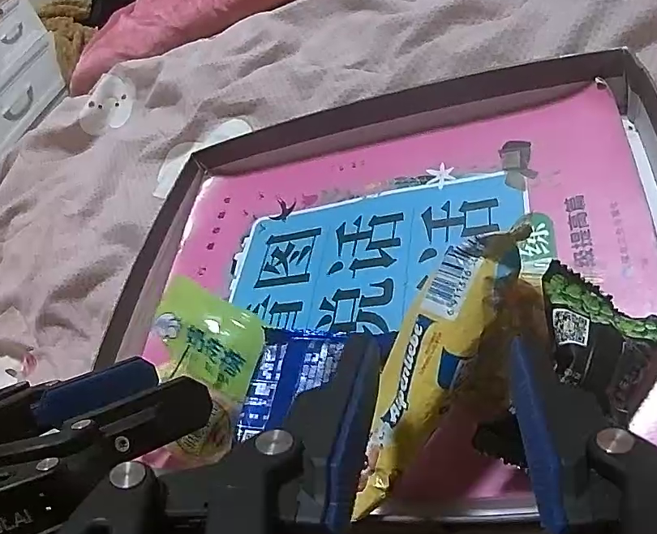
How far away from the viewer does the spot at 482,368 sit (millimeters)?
Roughly 147 mm from the viewpoint.

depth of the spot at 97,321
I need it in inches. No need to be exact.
About 13 in.

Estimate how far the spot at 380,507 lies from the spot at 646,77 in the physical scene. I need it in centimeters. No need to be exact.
Looks like 23 cm.

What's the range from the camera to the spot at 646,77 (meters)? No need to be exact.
I'd say 0.20 m.

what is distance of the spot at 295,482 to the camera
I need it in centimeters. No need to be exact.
Its depth is about 8 cm.

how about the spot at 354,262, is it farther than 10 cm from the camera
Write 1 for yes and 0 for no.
1

